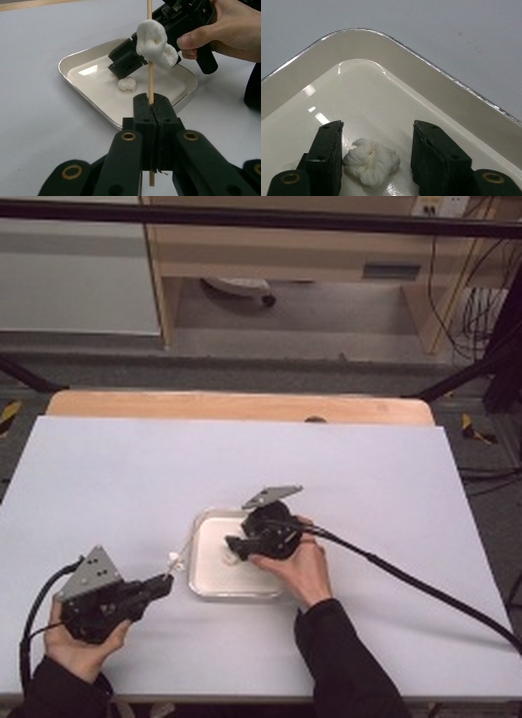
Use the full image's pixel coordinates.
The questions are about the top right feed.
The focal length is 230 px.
**From where this photo was taken, how far away is the loose marshmallow at (371, 160)? Report lengths in cm. Leave out the unit.**
10.0

**Estimate the loose marshmallow at (371, 160)'s real width, not how big it looks in the image. Report lengths in cm. Leave out the unit.**
1.7

